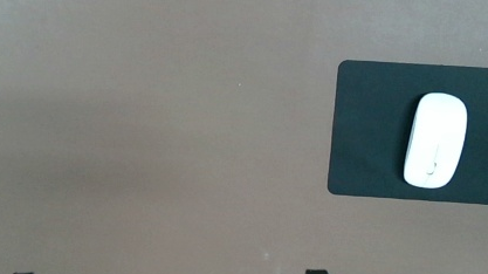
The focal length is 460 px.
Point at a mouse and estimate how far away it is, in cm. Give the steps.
Position in the image: (440, 117)
Edges: (426, 187), (447, 94)
Span in pixels = √((447 − 426)² + (187 − 94)²) = 95 px
True span ≈ 11.2 cm
Depth = focal length × true span ÷ span in pixels = 460 × 11.2 ÷ 95 = 54.2 cm
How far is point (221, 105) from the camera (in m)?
0.54
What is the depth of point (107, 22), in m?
0.53
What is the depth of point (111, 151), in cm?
55.8
